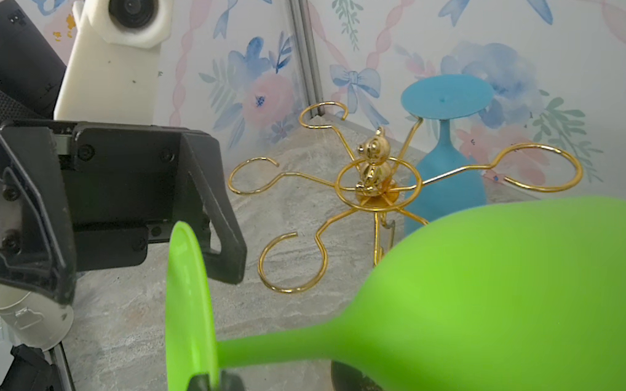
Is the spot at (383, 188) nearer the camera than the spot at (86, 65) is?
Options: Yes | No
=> No
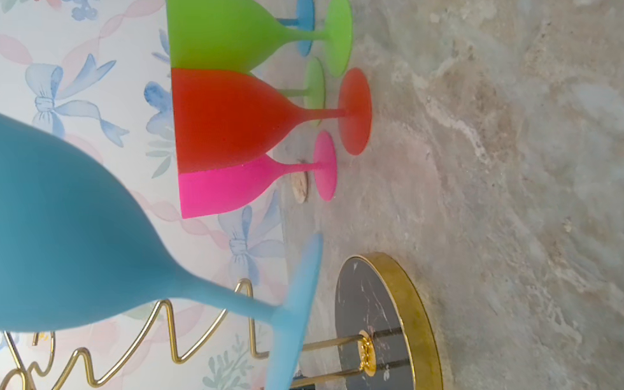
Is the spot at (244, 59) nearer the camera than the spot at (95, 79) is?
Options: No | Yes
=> Yes
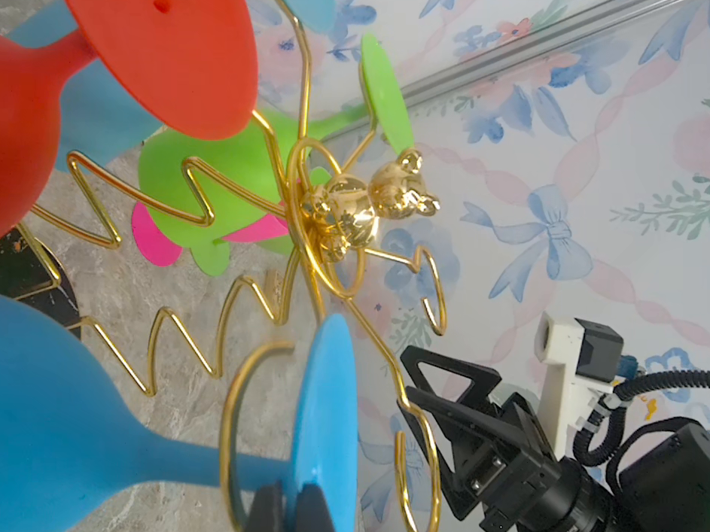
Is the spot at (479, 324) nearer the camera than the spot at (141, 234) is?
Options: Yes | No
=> No
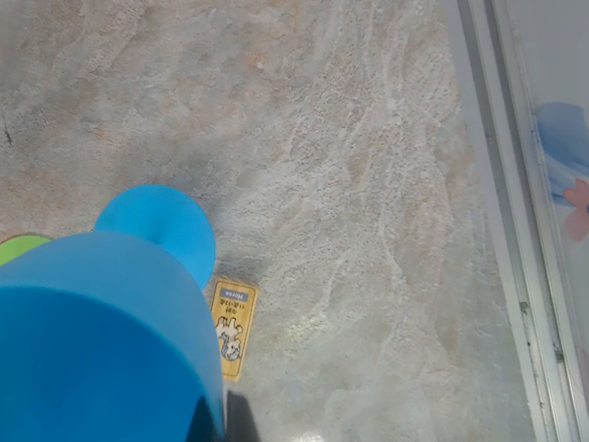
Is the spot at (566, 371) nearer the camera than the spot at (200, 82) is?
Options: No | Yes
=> No
